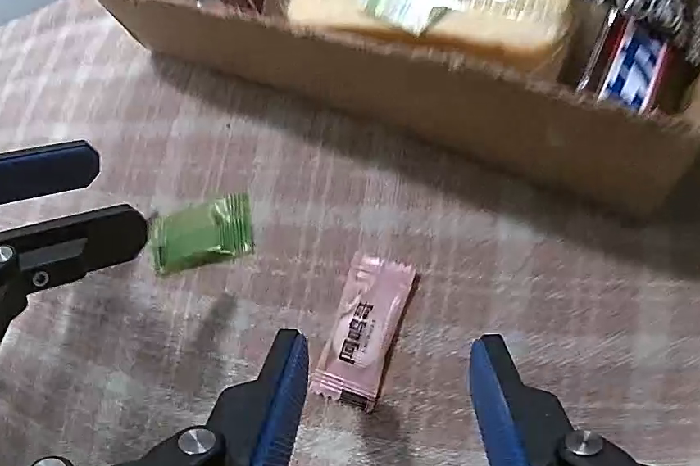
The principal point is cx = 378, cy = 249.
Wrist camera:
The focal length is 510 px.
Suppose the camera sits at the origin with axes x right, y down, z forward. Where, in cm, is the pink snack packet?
(-1.0, 4.7, 15.6)
